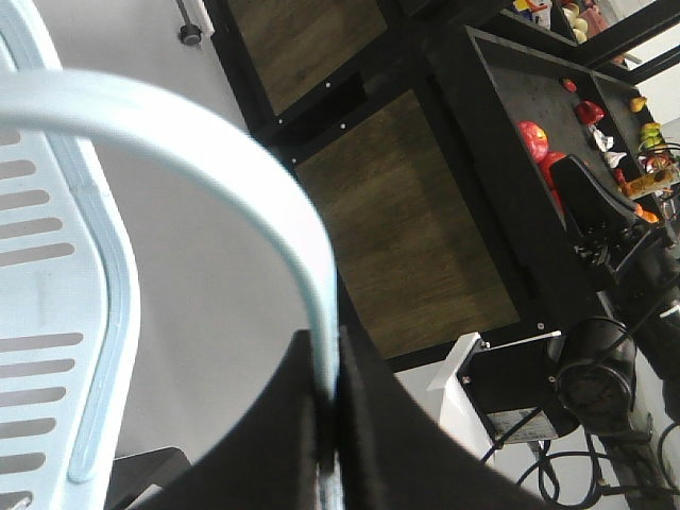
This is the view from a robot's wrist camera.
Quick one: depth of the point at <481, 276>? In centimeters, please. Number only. 119.7
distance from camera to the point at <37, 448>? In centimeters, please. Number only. 23.2
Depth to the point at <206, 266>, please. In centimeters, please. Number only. 138.5
